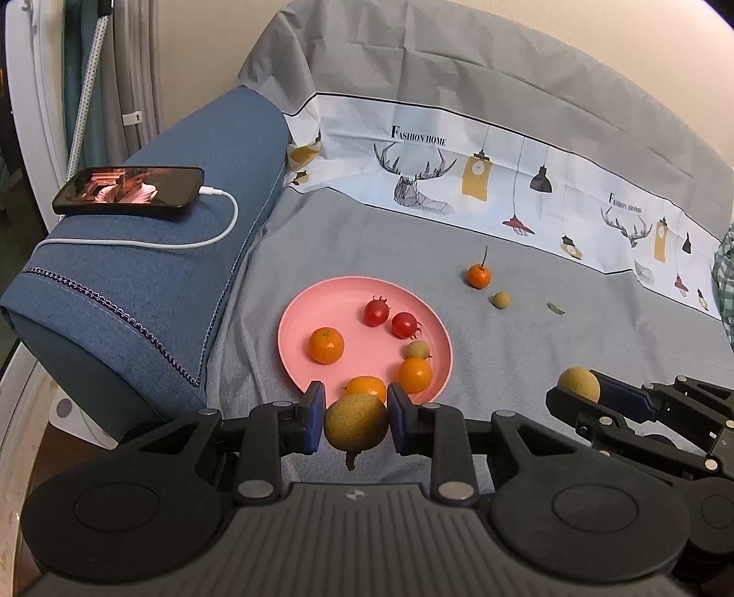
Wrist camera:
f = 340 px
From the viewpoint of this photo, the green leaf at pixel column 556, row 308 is 51.4 centimeters away.
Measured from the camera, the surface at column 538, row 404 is 38.2 centimeters away.
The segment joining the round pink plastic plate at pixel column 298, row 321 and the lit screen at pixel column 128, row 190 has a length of 24.2 centimeters.
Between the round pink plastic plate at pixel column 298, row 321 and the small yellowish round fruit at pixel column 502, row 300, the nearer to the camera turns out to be the round pink plastic plate.
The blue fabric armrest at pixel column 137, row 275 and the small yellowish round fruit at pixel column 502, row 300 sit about 47.3 centimeters from each other.
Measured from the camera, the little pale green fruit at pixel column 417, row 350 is 39.1 centimeters away.
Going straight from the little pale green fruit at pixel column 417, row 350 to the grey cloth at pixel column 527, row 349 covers 18.2 centimeters.
